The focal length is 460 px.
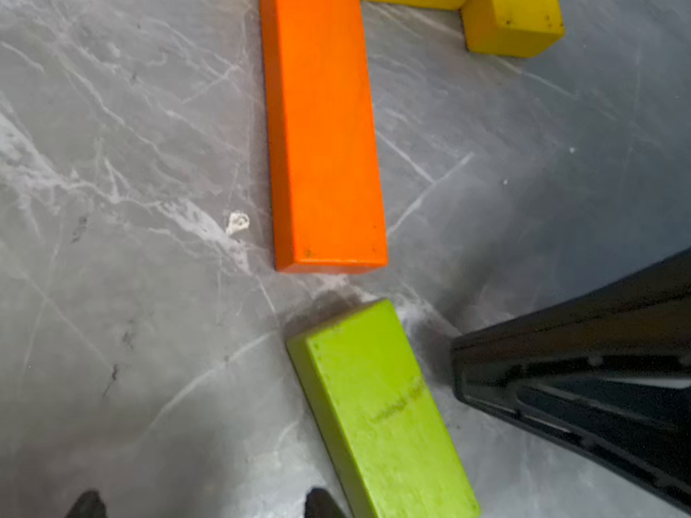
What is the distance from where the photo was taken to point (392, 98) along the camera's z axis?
171mm

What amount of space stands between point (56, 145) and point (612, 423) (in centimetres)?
16.4

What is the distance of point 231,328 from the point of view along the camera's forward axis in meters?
0.127

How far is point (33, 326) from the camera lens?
0.101 m

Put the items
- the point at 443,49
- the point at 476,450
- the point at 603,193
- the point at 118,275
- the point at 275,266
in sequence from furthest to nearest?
the point at 603,193
the point at 443,49
the point at 476,450
the point at 275,266
the point at 118,275

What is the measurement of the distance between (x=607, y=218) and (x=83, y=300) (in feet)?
0.616

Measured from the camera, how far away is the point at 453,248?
170 millimetres

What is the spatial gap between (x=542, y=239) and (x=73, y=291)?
0.158 metres

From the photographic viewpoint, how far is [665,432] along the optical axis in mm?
150

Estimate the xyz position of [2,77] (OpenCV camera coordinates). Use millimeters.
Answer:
(-93, -48, 107)

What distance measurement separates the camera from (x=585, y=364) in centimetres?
13.4

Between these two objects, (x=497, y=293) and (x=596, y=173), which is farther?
(x=596, y=173)

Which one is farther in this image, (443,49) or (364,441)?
(443,49)

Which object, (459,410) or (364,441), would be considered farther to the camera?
(459,410)

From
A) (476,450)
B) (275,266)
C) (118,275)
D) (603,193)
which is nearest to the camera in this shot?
(118,275)

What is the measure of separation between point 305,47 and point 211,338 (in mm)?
85

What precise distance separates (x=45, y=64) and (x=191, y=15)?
0.158 feet

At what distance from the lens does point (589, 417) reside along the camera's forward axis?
0.481 feet

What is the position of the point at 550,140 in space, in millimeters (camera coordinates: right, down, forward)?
(71, -41, 201)

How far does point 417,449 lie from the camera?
13.3 cm

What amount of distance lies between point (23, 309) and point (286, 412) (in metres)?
0.075

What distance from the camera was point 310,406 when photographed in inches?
5.28

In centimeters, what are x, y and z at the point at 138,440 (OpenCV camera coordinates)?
(-5.2, 4.3, 10.9)
